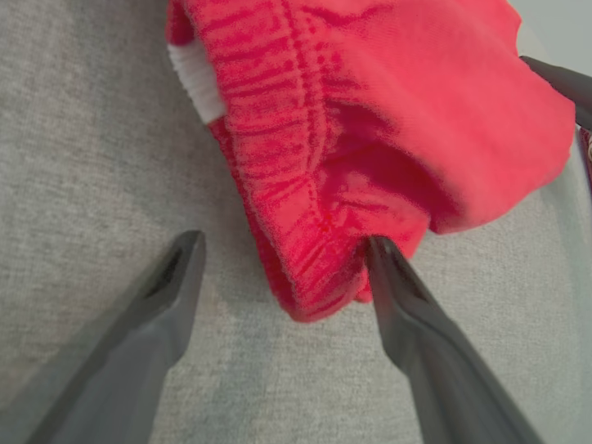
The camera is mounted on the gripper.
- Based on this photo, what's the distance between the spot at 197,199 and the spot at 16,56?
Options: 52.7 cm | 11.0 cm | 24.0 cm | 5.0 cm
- 5.0 cm
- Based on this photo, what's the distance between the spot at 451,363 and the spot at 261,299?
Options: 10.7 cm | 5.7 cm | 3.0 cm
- 5.7 cm
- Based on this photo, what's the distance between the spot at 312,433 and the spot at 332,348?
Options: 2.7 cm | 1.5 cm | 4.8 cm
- 2.7 cm
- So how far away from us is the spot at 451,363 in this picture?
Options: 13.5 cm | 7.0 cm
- 7.0 cm
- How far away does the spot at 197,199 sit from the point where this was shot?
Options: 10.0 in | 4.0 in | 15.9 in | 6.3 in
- 4.0 in
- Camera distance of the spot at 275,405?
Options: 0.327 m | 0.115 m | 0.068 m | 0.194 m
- 0.115 m
